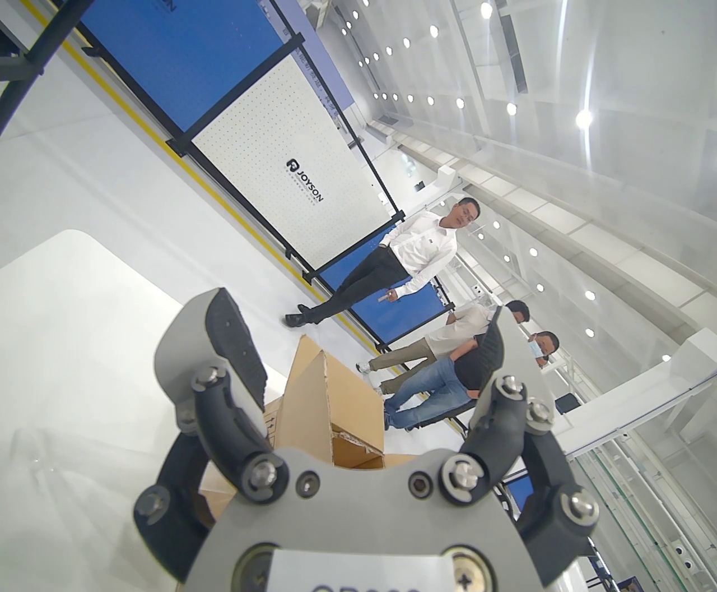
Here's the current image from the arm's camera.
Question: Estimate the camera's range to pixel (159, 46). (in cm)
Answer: 168.4

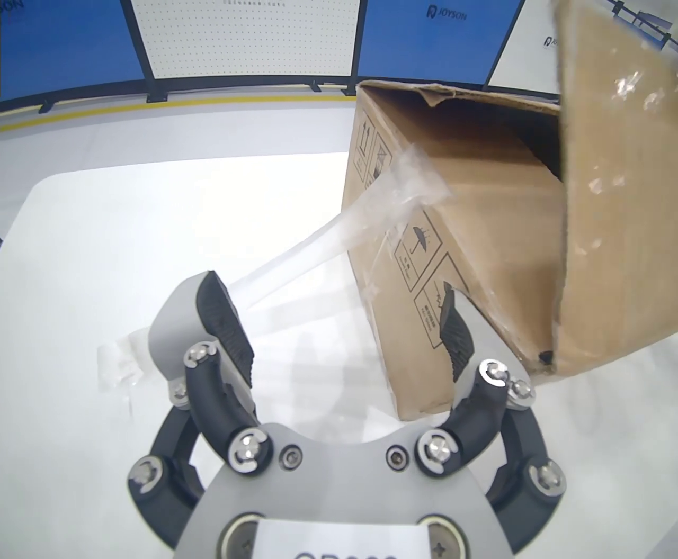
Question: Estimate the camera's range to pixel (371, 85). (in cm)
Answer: 19.0

